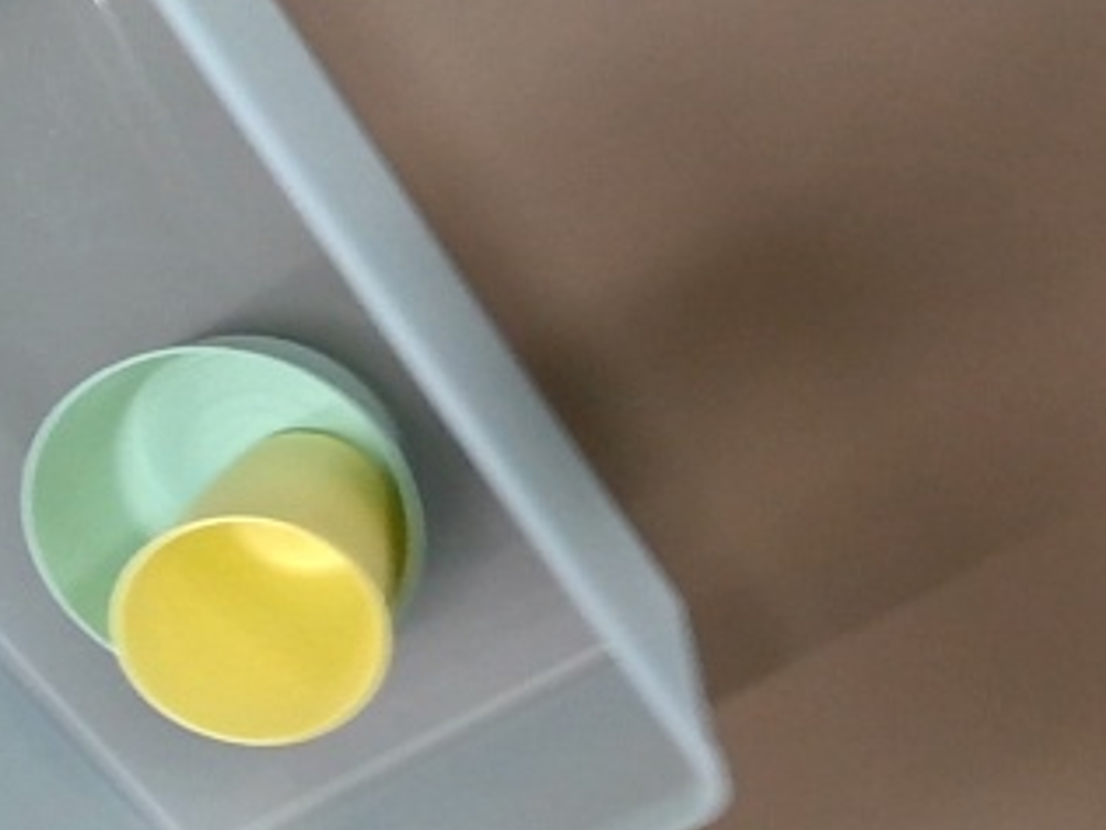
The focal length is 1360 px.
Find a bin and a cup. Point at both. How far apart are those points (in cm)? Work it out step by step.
Bin: at (495, 436), depth ~ 36.7 cm
Cup: at (250, 625), depth ~ 39.6 cm
Gap across the image ~ 9.5 cm
Depth gap = 39.6 - 36.7 = 2.9 cm
Straight-line distance = sqrt(gap across the image**2 + depth gap**2) = sqrt(9.5**2 + 2.9**2) = 9.9 cm
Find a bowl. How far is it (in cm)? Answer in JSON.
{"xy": [120, 467], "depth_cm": 45.5}
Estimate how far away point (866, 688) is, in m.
0.511
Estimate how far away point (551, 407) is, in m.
0.461
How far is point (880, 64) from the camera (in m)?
0.425
